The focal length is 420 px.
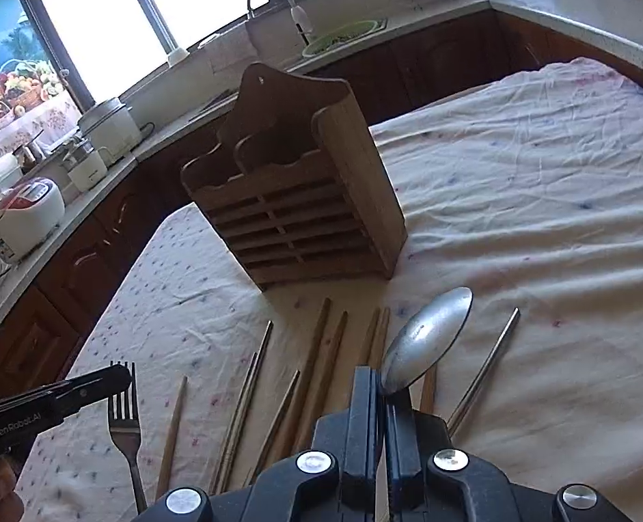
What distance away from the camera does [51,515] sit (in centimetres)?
28.6

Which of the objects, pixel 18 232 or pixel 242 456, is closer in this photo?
pixel 242 456

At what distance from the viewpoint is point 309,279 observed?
14.92 inches

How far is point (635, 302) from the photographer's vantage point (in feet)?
0.645

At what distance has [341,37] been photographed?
141.0 cm

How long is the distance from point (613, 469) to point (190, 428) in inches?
11.23

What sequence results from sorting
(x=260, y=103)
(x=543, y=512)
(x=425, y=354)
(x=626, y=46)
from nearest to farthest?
(x=543, y=512) < (x=425, y=354) < (x=260, y=103) < (x=626, y=46)

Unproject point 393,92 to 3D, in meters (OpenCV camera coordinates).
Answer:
(0.224, -0.555, 1.293)

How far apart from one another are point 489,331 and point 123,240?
4.779 ft

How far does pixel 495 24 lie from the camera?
1081 millimetres

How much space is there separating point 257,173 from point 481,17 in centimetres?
116.3

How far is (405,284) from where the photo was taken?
31.3cm

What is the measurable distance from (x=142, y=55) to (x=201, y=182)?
7.175ft

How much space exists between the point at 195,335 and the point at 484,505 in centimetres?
36.9

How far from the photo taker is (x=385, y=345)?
0.906 ft

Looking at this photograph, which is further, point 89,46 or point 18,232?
point 89,46

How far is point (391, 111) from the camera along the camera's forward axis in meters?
1.336

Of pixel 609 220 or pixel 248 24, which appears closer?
pixel 609 220

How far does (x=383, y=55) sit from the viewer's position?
4.009ft

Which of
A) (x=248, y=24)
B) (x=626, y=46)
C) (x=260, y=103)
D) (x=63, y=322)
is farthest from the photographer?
(x=248, y=24)

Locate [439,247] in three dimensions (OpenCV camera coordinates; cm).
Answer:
(9.4, -1.1, 32.6)

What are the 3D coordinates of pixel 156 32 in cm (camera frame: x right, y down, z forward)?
(-92.7, -122.5, 191.9)

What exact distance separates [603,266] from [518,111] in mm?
297
